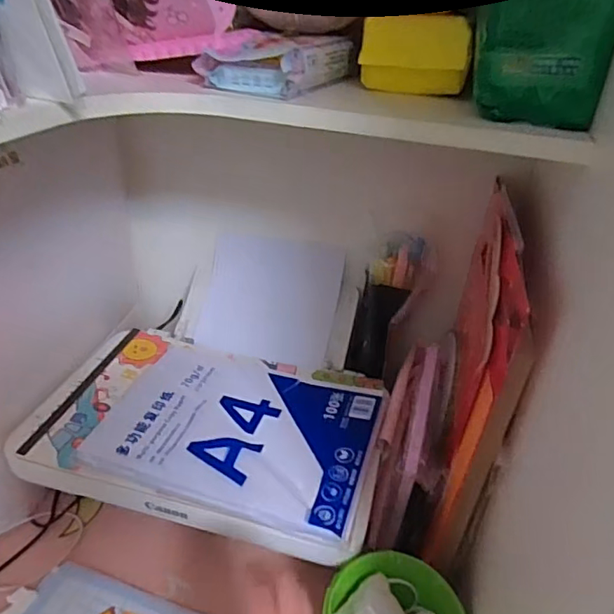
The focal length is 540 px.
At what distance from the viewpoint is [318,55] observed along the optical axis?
0.501 m

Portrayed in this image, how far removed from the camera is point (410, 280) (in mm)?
740

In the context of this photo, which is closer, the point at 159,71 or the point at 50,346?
the point at 159,71

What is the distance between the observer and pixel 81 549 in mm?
674

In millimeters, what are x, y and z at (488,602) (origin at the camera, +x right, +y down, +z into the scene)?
(166, 270, 495)

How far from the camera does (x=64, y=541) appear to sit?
682 millimetres

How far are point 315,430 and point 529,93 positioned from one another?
410 mm

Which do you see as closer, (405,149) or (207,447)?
(207,447)

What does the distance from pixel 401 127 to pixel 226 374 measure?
0.385 metres

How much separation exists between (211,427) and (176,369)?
125 mm

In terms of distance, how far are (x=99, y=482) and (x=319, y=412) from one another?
0.260 metres

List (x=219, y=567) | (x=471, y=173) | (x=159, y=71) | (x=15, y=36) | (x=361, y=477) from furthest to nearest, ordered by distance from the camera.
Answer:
1. (x=471, y=173)
2. (x=219, y=567)
3. (x=361, y=477)
4. (x=159, y=71)
5. (x=15, y=36)

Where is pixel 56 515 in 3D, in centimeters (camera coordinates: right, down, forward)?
(-32.8, 27.3, 70.9)

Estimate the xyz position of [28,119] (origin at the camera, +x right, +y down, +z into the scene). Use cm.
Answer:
(-19.8, -13.3, 38.5)

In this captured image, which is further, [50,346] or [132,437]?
[50,346]

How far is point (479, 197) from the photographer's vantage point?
72.9 cm

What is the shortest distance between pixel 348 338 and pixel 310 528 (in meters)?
0.346

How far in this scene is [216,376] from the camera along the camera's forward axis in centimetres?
70.5

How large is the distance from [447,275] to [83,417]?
20.42 inches

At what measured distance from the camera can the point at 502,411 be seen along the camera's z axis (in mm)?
507

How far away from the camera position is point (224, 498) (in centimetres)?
55.7

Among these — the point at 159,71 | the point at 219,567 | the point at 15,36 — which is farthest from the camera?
the point at 219,567

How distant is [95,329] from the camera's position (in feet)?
2.701
